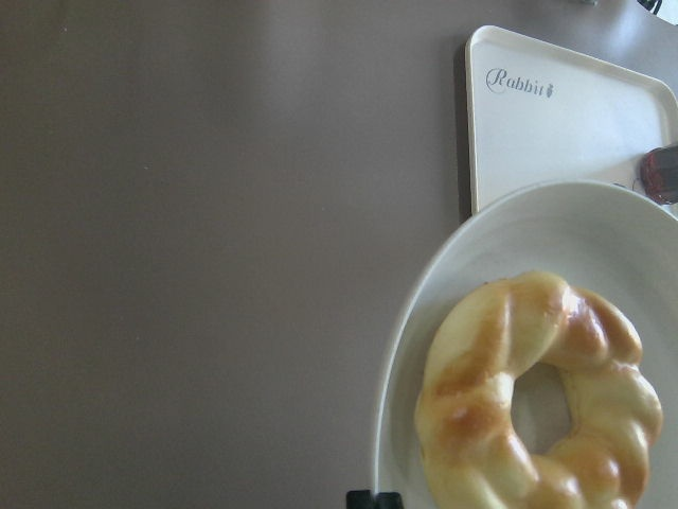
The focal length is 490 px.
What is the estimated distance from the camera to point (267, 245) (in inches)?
14.38

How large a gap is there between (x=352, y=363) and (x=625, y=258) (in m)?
0.21

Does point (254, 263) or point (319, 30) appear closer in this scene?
point (254, 263)

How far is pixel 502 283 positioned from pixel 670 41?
2.007ft

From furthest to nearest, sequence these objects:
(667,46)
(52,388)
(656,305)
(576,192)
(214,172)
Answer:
(667,46) → (214,172) → (52,388) → (656,305) → (576,192)

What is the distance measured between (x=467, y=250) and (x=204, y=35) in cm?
28.4

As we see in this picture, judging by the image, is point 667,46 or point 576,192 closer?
point 576,192

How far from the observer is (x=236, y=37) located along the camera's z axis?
381 mm

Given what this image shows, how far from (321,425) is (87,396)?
0.16 metres

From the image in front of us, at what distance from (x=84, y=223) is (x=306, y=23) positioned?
237mm

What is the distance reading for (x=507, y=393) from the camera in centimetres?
17.0

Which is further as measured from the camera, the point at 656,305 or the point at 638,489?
the point at 656,305

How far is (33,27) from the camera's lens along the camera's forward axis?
325mm

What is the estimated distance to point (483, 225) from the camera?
0.19m

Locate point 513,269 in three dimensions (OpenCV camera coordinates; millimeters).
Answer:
(73, 5, 208)

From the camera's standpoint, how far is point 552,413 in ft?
0.67

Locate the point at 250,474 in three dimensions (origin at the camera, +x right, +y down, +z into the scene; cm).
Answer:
(-6.1, 14.8, 33.6)

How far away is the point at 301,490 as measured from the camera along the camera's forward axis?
34.8 cm

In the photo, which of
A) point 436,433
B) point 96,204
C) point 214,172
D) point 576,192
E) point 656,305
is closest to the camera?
point 436,433

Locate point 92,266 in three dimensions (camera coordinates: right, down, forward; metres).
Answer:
(-0.159, 0.006, 0.317)

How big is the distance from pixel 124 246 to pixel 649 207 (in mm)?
299

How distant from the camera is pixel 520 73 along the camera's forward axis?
1.625ft

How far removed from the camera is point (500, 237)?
0.664ft
